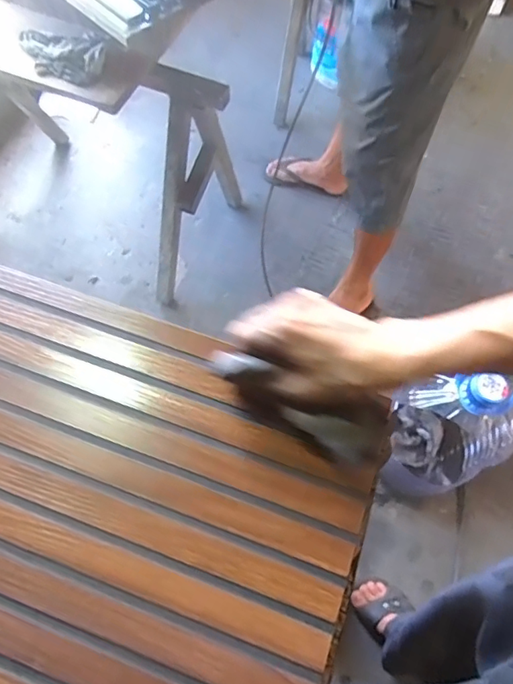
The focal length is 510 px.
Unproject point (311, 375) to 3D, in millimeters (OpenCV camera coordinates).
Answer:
(41, 25, 376)

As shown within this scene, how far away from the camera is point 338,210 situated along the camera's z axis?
156.4 cm

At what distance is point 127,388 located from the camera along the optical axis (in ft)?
1.431

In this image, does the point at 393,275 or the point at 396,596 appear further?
the point at 393,275

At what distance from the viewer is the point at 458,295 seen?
57.76 inches

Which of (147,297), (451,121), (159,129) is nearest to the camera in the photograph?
(147,297)

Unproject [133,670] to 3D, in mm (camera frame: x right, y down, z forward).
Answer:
(-83, 222, 345)

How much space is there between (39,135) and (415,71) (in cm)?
124.3

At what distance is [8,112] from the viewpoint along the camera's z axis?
157.7 centimetres

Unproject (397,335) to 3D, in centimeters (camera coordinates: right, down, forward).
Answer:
(10.5, -0.5, 37.7)

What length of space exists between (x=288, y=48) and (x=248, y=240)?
1.862ft

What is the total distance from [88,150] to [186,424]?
4.690 ft

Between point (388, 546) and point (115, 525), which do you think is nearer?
point (115, 525)

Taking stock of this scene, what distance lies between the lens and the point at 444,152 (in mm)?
1900

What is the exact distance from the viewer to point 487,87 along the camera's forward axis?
1.838 m

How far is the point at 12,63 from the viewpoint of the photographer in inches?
37.86

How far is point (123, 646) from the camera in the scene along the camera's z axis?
35.0cm

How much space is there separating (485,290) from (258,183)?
752 mm

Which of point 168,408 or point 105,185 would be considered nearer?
point 168,408

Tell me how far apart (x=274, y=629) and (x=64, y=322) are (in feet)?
1.012

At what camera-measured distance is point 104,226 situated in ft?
4.892

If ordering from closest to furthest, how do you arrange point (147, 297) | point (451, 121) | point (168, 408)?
point (168, 408)
point (147, 297)
point (451, 121)

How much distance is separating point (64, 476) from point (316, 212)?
1.309 meters
